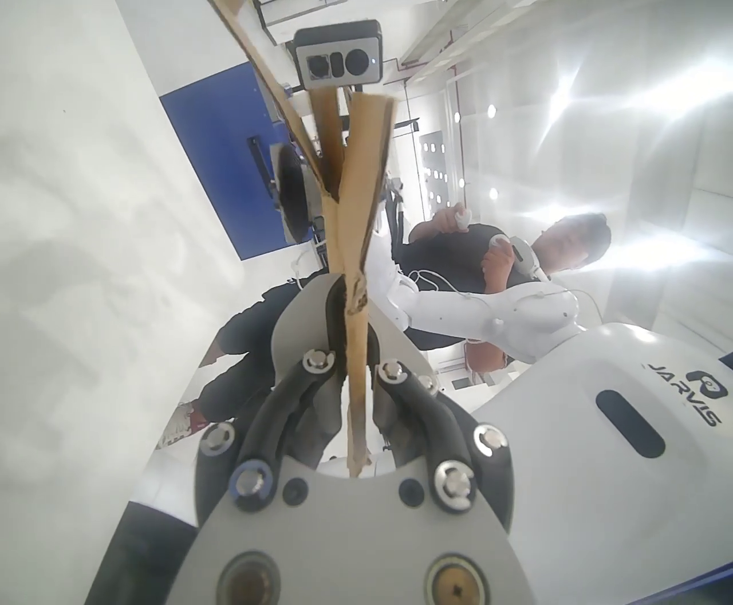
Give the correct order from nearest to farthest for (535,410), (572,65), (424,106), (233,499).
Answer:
(233,499), (535,410), (572,65), (424,106)

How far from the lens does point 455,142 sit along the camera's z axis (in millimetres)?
6462

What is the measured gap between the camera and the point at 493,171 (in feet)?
19.430

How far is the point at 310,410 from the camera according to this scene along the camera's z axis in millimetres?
83

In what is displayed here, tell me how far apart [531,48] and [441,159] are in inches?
98.70

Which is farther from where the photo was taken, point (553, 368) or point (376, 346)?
point (553, 368)

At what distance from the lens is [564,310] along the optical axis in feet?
1.385

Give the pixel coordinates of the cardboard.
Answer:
[355,241]

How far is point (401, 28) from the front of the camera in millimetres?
5643

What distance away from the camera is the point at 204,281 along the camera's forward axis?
1.528ft

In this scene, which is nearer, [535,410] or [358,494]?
[358,494]

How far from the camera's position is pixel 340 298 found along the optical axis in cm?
11.9

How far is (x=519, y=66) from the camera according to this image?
4.886m

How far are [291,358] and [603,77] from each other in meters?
6.393

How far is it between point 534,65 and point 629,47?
159.1cm

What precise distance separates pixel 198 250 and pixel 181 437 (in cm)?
102.9

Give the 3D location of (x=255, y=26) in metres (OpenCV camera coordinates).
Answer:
(-1.647, -4.533, 4.193)

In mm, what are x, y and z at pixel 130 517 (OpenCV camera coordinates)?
(-452, 430, 506)
